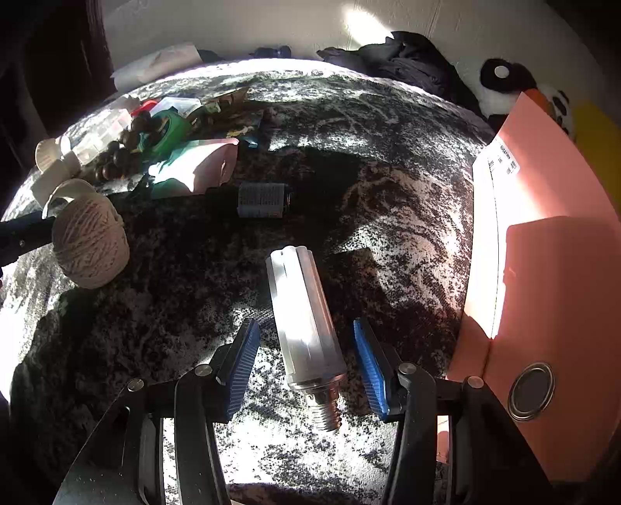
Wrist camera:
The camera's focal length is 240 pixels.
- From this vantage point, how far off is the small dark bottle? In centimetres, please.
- The camera is 15.8 cm from the small dark bottle.
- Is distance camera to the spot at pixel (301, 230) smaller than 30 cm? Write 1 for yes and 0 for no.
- 1
